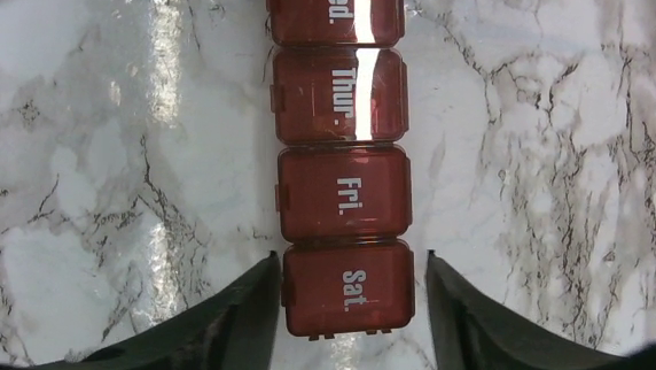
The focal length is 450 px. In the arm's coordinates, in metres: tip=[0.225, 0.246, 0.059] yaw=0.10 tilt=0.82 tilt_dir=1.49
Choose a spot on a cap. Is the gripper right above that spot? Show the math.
Cap: pixel (333, 95)
Going straight down, the gripper lands at: (351, 270)
Gap right in the image ≈ -0.007 m
Gap up in the image ≈ 0.055 m
Image right, in the arm's axes = (cos(yaw), sin(yaw)) = (cos(0.10), sin(0.10)) = (0.995, 0.100)
Image up, in the arm's axes = (-sin(yaw), cos(yaw)) = (-0.100, 0.995)
Move = gap right · image right + gap up · image up = -0.007 · (0.995, 0.100) + 0.055 · (-0.100, 0.995) = (-0.012, 0.054) m
Target = tip + move = (0.225, 0.246) + (-0.012, 0.054) = (0.213, 0.300) m
Distance to move = √((-0.012)² + 0.054²) = 0.055 m
Lined up (within 0.02 m)? 0.055 ≥ 0.02, so no
